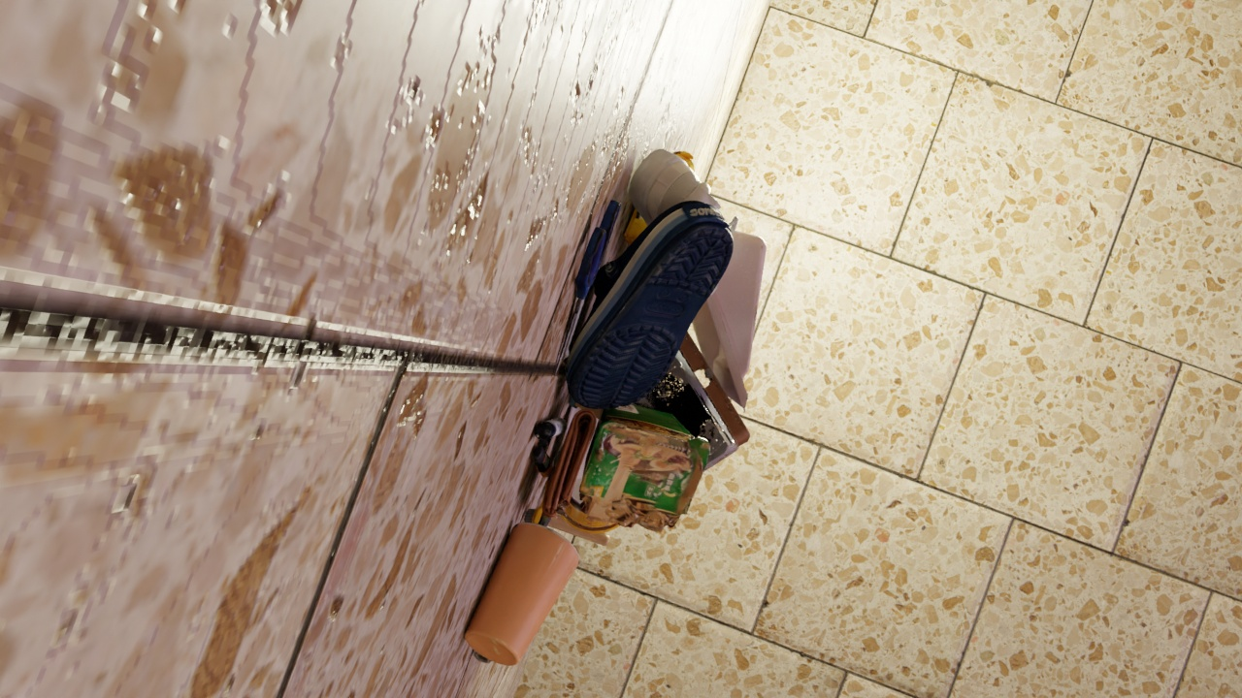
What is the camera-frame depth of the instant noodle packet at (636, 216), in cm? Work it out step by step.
Edge pixels: (692, 153), (622, 241)
Physical size across the line of sight ≈ 12.4 cm
Size in the image = √((692 - 622)² + (241 - 153)²) = 112 px
Focal length ≈ 890 px
Depth = focal length × physical size / size in the image = 890 × 12.4 / 112 = 98.5 cm
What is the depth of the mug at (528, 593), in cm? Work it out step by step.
Edge pixels: (553, 530), (488, 661)
Physical size across the line of sight ≈ 14.5 cm
Size in the image = √((553 - 488)² + (661 - 530)²) = 146 px
Depth = focal length × physical size / size in the image = 890 × 14.5 / 146 = 88.4 cm
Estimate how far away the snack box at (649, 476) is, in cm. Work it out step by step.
Edge pixels: (583, 468), (705, 468)
Physical size across the line of sight ≈ 12.8 cm
Size in the image = 705 - 583 = 122 px
Depth = focal length × physical size / size in the image = 890 × 12.8 / 122 = 93.4 cm
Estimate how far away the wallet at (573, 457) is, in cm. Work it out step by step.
Edge pixels: (587, 409), (549, 518)
Physical size across the line of sight ≈ 12.1 cm
Size in the image = √((587 - 549)² + (518 - 409)²) = 115 px
Depth = focal length × physical size / size in the image = 890 × 12.1 / 115 = 93.6 cm
